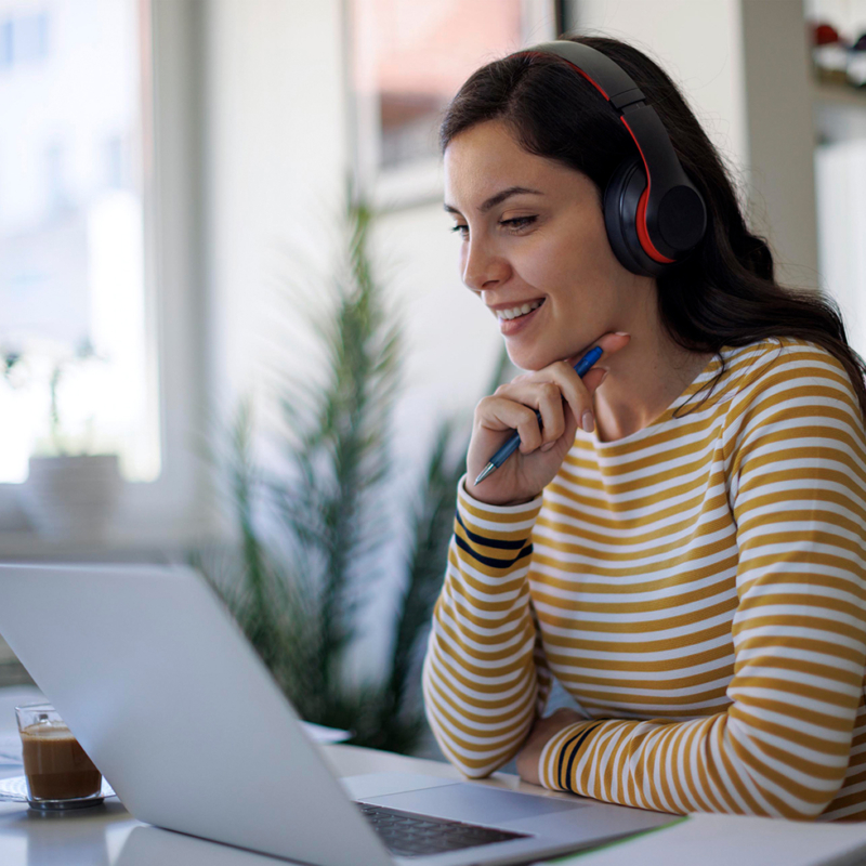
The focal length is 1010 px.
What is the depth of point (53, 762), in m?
0.810
